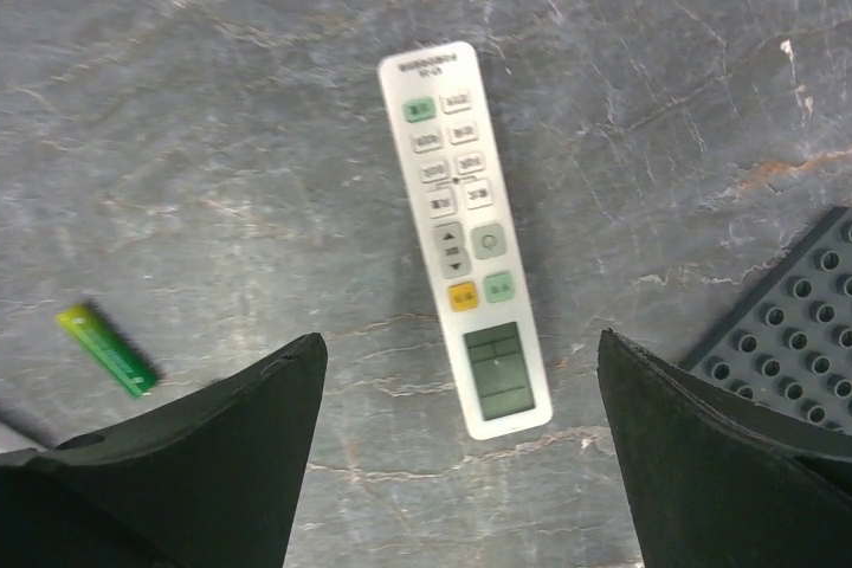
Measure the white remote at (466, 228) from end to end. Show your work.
Physical span ≈ 14.9 cm
Endpoints: (423, 49), (515, 431)
Span in pixels = √((515 − 423)² + (431 − 49)²) = 393 px
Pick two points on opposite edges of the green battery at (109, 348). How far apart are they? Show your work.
Physical span ≈ 4.2 cm
Endpoints: (70, 308), (149, 388)
Span in pixels = √((149 − 70)² + (388 − 308)²) = 112 px
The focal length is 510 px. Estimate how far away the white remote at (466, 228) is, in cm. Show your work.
Distance = focal length × physical span / span in pixels = 510 × 14.9 / 393 = 19.3 cm
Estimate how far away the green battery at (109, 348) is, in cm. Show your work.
Distance = focal length × physical span / span in pixels = 510 × 4.2 / 112 = 19.1 cm
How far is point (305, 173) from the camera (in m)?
0.201
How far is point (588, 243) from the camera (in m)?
0.215
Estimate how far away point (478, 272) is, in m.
0.194
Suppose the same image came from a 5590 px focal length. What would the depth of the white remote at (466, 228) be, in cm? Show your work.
Distance = focal length × physical span / span in pixels = 5590 × 14.9 / 393 = 211.9 cm
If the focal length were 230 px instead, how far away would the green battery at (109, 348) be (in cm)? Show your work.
Distance = focal length × physical span / span in pixels = 230 × 4.2 / 112 = 8.6 cm
